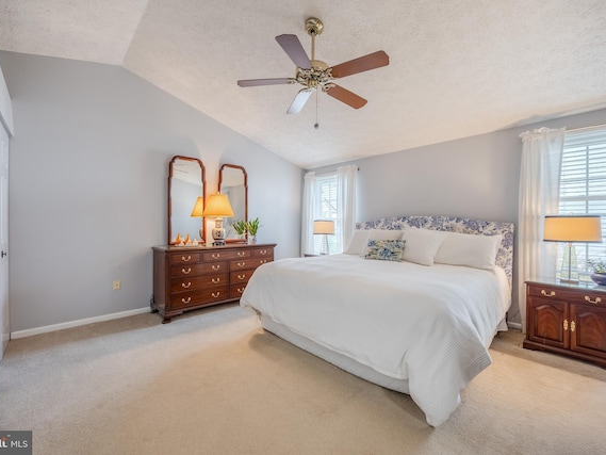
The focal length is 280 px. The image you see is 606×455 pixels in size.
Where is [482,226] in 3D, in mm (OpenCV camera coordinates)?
(2222, -13, 3454)

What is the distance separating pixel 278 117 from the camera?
4.02 metres

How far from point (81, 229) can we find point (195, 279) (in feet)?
4.69

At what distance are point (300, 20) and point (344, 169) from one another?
2.76m

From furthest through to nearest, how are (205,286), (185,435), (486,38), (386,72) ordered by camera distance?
(205,286)
(386,72)
(486,38)
(185,435)

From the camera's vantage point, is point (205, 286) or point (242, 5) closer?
point (242, 5)

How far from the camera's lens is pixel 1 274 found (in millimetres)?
2511

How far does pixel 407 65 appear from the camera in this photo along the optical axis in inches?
106

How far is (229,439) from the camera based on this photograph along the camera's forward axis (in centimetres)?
155

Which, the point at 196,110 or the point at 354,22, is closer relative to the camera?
the point at 354,22

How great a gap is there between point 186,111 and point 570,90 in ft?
14.8

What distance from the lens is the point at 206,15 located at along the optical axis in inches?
101

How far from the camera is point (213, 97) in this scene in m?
3.83

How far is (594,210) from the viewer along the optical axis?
2893mm

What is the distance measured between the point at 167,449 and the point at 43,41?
388 centimetres

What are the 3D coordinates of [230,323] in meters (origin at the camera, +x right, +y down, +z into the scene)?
(-0.89, 1.17, 3.36)

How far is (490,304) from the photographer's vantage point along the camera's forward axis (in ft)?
7.77

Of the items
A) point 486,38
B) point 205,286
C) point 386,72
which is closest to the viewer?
point 486,38

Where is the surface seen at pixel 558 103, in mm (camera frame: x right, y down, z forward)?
(2613, -1264, 2870)

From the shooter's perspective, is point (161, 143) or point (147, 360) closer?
point (147, 360)

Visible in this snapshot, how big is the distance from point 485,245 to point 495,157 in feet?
3.90

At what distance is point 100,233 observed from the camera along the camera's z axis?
3.38 meters

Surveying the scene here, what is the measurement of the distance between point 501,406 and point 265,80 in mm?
2931
